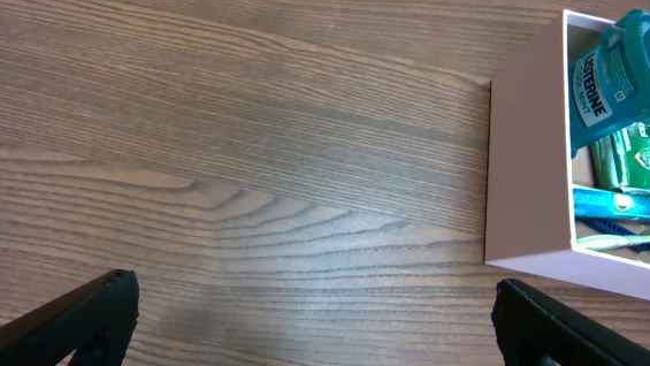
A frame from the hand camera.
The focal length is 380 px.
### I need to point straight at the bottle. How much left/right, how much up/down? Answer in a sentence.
You point straight at the bottle after moving 20.7 centimeters right and 1.5 centimeters up.

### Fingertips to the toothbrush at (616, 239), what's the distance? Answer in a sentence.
The straight-line distance between the gripper tips and the toothbrush at (616, 239) is 35.5 centimeters.

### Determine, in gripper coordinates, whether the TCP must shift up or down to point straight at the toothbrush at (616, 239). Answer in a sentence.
In the end effector's frame, pointing straight at the toothbrush at (616, 239) requires the gripper to move down.

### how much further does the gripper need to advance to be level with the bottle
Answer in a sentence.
The gripper's remaining advance to be level with the bottle is 17.5 centimeters.

